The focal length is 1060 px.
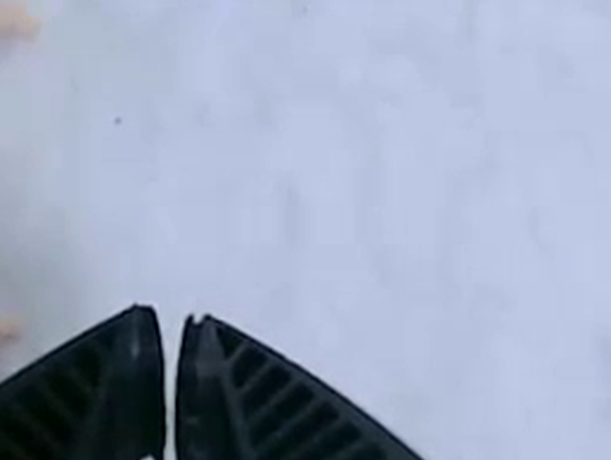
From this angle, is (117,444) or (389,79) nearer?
(117,444)

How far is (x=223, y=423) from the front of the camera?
11.7 centimetres

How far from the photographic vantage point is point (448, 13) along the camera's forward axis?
173 millimetres

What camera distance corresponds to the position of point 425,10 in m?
0.172

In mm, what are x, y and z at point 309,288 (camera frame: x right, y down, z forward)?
(1, 9, 160)

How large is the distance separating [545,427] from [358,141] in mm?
53

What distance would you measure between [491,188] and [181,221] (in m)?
0.051

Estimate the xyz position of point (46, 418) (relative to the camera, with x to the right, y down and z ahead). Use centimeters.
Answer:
(-2.8, 2.0, 11.2)

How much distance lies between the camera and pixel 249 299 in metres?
0.157

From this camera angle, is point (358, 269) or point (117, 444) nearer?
point (117, 444)

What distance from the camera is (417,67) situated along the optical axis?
170 mm

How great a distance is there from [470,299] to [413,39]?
4.2 cm

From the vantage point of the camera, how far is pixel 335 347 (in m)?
0.161

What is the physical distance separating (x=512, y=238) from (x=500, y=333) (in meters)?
0.015

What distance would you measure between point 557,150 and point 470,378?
40mm

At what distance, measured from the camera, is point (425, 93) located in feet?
0.558

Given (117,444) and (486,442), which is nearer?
(117,444)

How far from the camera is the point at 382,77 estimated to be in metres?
0.168

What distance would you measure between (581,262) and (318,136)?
48 mm

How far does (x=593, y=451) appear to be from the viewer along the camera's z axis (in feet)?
0.561

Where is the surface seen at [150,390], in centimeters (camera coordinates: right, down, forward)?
(-1.8, 1.9, 12.5)
